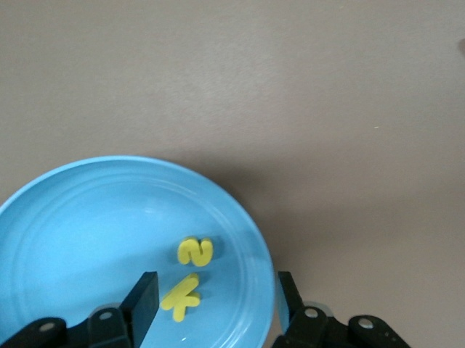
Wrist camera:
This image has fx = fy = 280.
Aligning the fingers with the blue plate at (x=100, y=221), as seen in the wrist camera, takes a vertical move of 0.028 meters up.
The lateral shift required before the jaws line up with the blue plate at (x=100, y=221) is 0.083 meters left.
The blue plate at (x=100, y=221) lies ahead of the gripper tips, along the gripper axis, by 0.034 meters.
